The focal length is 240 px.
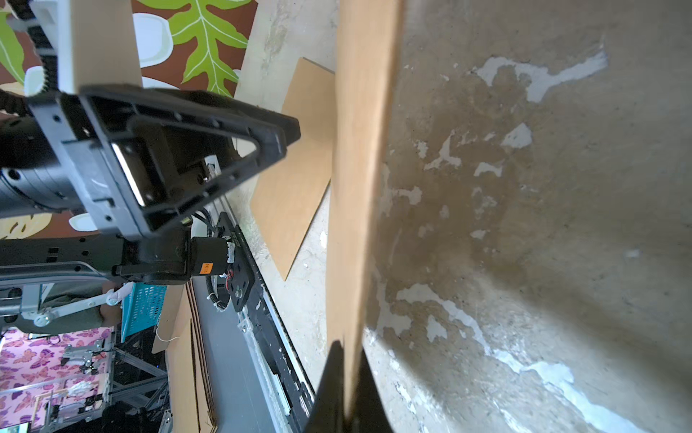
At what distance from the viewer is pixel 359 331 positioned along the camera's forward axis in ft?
0.24

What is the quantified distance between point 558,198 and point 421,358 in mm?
131

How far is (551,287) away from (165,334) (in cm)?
86.0

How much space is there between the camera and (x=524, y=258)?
0.14 meters

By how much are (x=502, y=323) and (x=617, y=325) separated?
4.7 centimetres

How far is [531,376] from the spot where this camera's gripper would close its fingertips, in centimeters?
11.3

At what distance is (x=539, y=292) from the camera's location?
0.438 ft

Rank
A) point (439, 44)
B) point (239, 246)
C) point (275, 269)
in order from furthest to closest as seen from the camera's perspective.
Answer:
point (239, 246) > point (275, 269) > point (439, 44)

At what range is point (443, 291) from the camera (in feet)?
0.56

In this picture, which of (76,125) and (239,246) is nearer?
(76,125)

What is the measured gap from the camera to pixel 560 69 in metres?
0.14

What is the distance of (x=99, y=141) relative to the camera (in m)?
0.12

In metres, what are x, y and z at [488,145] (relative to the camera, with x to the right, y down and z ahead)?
(0.095, -0.043, 0.159)

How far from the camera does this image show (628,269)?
112 millimetres

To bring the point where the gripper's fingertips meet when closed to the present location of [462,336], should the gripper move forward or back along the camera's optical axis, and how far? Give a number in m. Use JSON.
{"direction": "forward", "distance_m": 0.065}

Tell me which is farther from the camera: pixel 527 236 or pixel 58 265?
pixel 58 265

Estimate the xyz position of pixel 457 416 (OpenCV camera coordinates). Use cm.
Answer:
(7.3, 12.2, 15.8)

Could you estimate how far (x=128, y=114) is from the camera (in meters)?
0.12

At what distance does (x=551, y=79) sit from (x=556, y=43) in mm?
20

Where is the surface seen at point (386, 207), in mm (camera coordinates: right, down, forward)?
(37, -7, 214)

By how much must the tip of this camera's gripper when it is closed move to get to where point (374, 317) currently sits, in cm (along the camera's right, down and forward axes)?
(2.6, 3.2, 11.7)

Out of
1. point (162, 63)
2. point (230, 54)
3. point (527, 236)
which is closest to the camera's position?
point (527, 236)

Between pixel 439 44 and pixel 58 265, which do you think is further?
pixel 58 265

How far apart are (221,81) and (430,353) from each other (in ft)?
2.19

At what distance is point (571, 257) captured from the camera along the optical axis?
126mm

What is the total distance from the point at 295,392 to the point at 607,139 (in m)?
0.34

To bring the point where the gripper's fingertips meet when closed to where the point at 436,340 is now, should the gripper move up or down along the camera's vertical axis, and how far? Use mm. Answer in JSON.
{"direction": "down", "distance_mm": 31}
